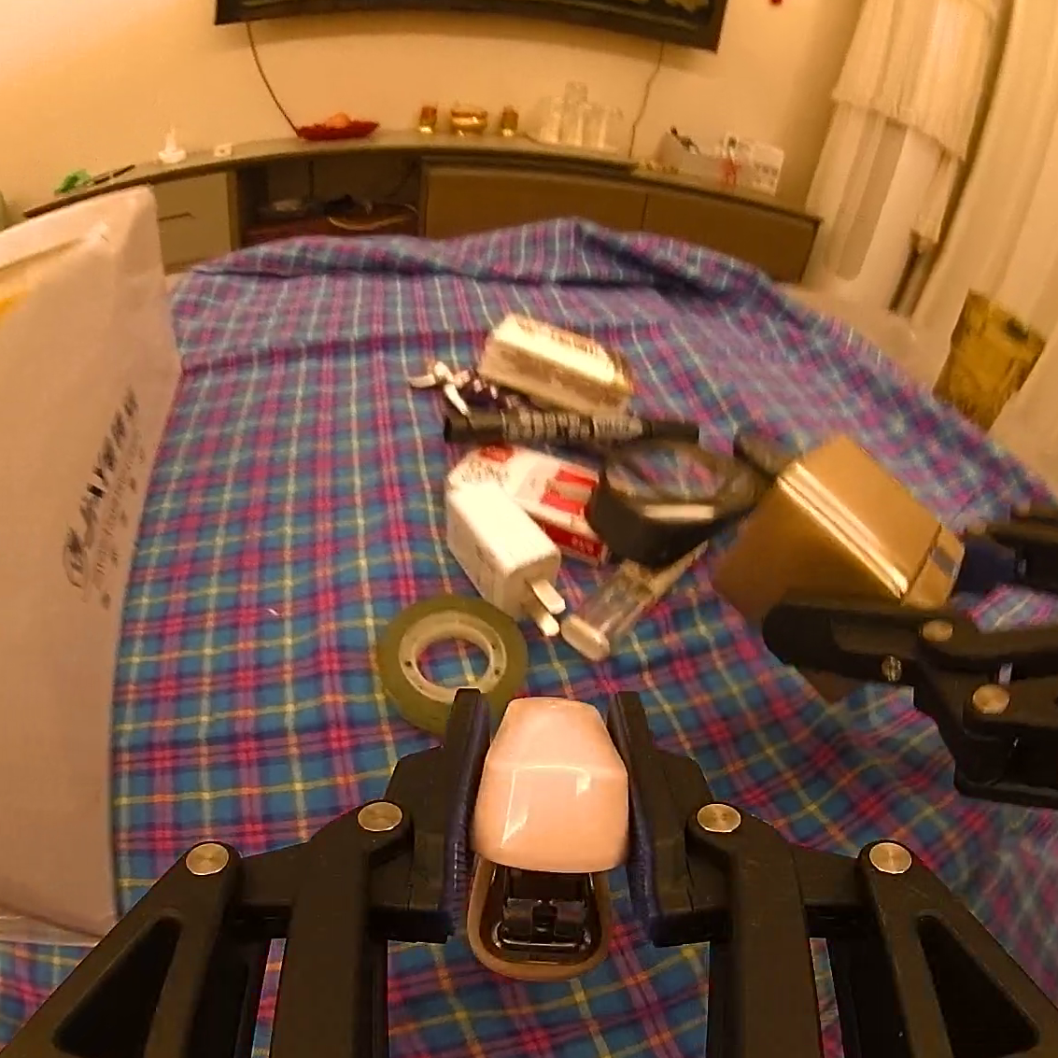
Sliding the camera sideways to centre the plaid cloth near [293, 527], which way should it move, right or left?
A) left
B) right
A
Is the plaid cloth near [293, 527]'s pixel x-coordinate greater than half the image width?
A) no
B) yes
A
